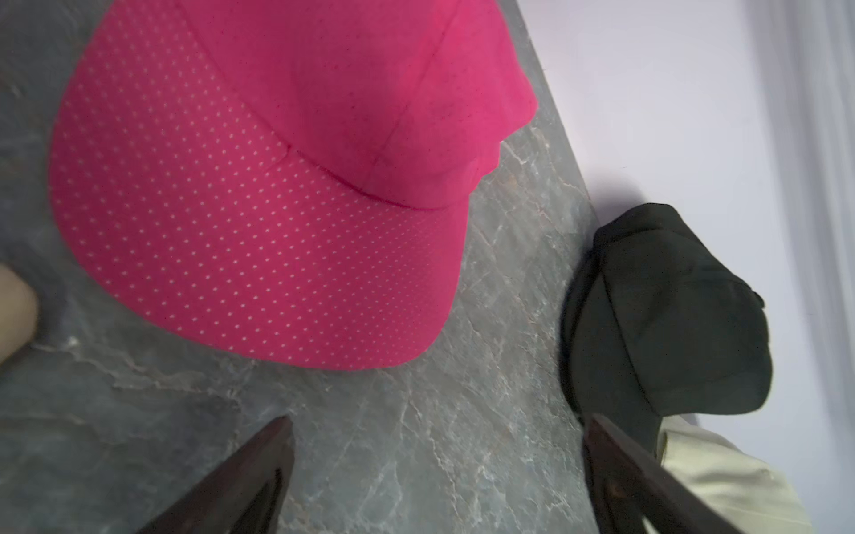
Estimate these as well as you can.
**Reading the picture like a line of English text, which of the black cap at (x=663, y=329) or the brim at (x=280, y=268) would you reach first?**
The brim

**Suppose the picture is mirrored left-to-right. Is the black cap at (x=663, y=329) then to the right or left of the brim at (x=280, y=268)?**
Left

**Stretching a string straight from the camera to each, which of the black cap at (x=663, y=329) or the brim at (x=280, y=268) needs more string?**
The black cap

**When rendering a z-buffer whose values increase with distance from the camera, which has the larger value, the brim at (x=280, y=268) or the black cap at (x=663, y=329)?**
The black cap

